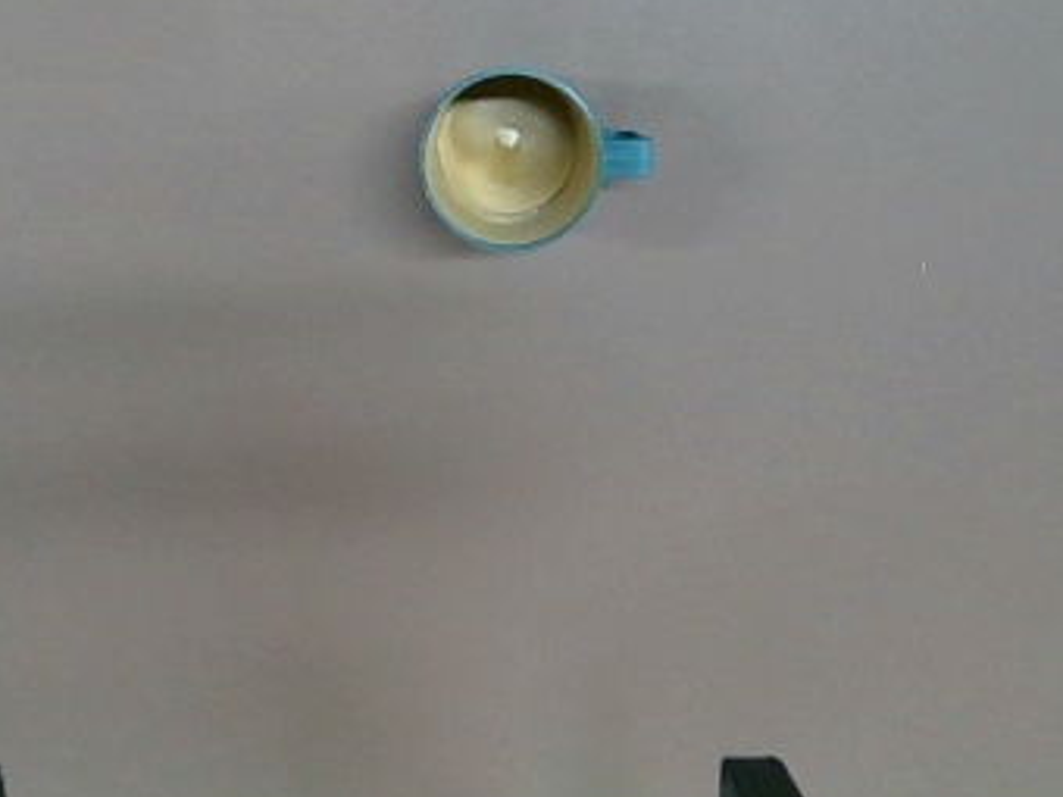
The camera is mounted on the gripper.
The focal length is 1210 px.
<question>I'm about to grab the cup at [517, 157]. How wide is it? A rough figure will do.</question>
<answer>The cup at [517, 157] has a width of 9 centimetres.</answer>
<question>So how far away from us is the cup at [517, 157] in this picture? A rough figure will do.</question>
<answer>The distance between the lens and the cup at [517, 157] is 63 centimetres.</answer>
